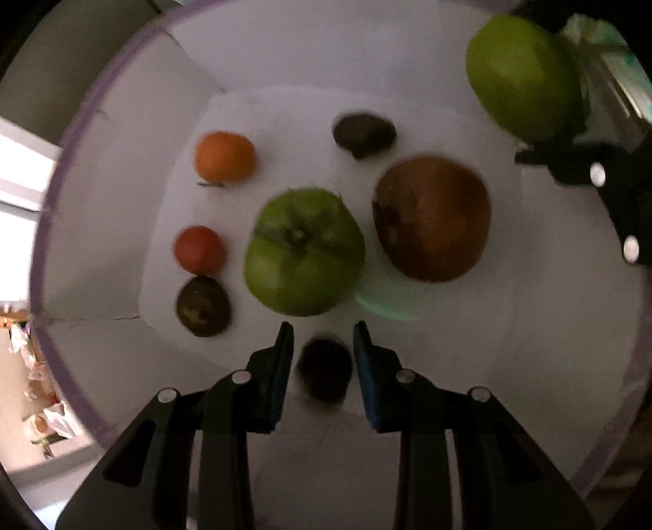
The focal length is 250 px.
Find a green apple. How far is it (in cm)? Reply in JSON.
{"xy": [304, 251], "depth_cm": 9.9}
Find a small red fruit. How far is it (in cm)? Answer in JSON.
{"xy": [200, 250], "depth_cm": 14.4}
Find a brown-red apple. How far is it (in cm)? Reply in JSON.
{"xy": [432, 218], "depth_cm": 9.6}
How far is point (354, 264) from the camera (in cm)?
10.9
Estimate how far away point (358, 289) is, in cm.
15.1
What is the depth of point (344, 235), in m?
0.104
